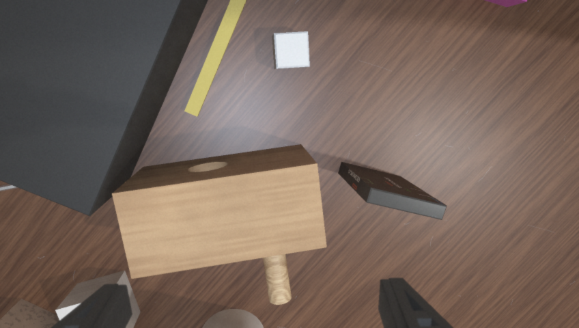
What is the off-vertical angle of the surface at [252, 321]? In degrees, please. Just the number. 6
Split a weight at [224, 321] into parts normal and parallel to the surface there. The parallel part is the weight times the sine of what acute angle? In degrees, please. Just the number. 84
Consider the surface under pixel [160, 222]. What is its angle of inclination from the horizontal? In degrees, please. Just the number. 0
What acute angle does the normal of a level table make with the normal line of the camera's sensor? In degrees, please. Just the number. 13
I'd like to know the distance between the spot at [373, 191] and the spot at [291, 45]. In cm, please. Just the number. 11.5
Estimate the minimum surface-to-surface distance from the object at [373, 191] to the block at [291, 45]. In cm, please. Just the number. 7.9
